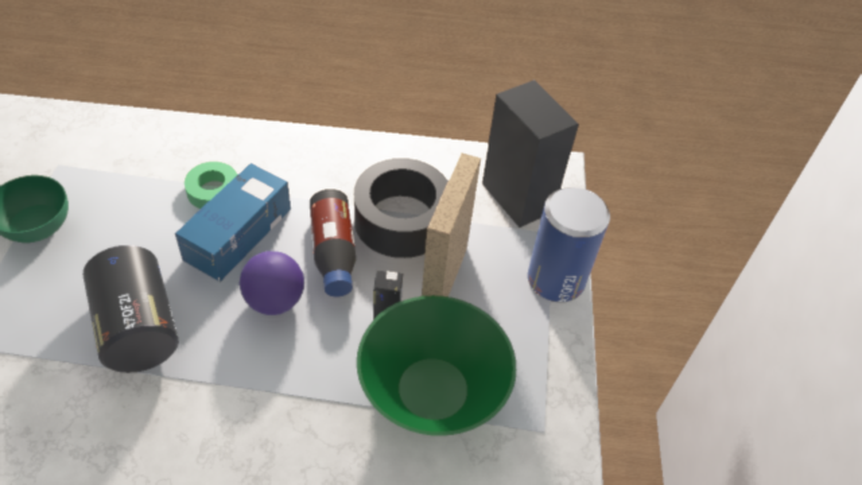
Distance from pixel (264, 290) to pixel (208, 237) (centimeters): 9.8 cm
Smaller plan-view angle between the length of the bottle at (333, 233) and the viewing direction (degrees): 14 deg
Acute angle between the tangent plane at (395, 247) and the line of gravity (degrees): 0 deg
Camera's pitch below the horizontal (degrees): 51 deg
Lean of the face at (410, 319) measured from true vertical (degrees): 36 deg
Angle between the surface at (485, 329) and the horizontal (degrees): 54 deg
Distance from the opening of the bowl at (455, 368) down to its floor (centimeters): 5.3 cm
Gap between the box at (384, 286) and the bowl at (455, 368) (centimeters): 0.5 cm
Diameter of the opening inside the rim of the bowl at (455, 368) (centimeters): 14.6 cm
